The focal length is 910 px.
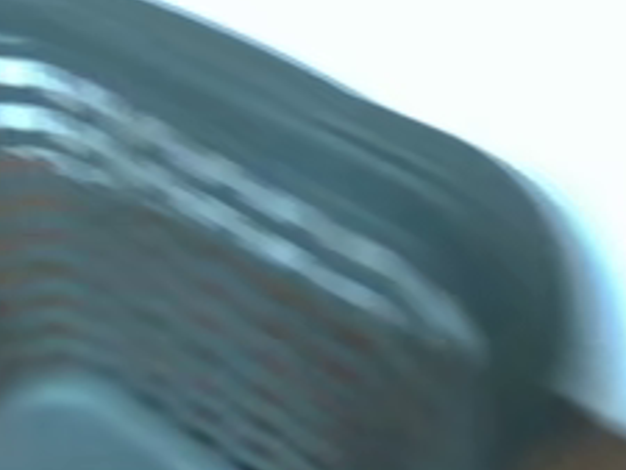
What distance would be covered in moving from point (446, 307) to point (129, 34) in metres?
0.156

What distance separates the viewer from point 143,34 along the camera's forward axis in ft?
1.127

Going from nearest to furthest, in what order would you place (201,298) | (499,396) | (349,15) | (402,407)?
1. (499,396)
2. (402,407)
3. (201,298)
4. (349,15)

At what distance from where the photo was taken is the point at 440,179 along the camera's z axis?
0.297 metres

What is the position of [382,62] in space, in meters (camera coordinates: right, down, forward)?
(0.032, -0.084, 0.459)

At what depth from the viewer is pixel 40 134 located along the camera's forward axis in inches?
15.57

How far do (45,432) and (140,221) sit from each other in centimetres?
16.3

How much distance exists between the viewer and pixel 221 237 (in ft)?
1.219

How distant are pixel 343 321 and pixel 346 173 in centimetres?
6.8

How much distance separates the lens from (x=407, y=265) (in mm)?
310

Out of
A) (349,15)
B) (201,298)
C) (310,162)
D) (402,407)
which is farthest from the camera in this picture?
(349,15)

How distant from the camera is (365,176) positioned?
307mm

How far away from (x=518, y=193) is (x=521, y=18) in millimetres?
140

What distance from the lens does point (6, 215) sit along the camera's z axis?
425mm

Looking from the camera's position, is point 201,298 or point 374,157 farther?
point 201,298

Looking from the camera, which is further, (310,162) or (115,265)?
(115,265)

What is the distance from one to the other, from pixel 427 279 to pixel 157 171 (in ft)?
0.412

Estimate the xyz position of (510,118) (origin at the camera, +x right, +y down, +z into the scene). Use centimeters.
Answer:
(9.0, -5.3, 44.3)

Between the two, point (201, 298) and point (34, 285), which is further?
point (34, 285)

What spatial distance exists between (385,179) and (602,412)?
0.313 metres

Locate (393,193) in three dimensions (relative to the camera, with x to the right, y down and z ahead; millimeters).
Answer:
(25, -13, 303)

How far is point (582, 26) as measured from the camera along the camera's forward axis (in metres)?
0.397

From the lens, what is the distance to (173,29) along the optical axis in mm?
342
